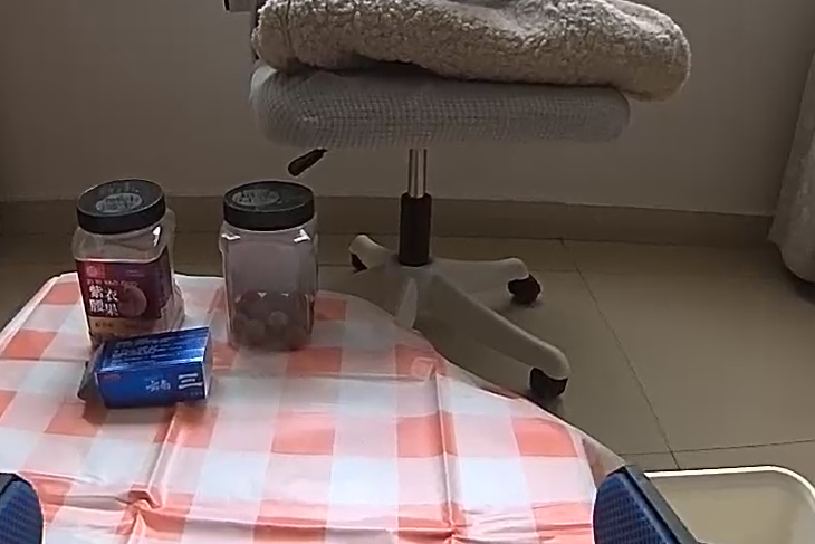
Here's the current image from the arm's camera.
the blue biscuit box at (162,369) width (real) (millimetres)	67
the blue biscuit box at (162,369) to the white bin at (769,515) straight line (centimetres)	60.5
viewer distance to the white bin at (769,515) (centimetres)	53.1
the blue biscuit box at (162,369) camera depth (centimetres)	63.4
